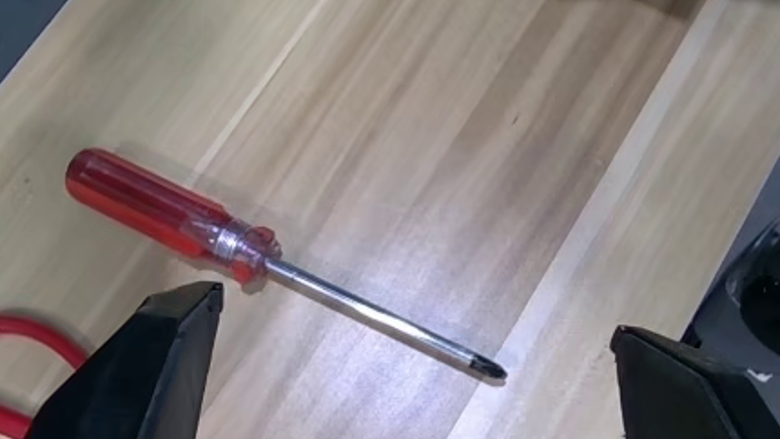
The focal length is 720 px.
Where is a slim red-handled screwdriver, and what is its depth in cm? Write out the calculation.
Location: (193, 225)
Opposite edges: (71, 164), (499, 378)
Size in the image = √((499 - 71)² + (378 - 164)²) = 479 px
Actual size ≈ 18.1 cm
Depth = focal length × actual size / size in the image = 720 × 18.1 / 479 = 27.2 cm
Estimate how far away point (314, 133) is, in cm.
28.3
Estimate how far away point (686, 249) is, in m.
0.248
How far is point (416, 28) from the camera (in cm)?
28.7
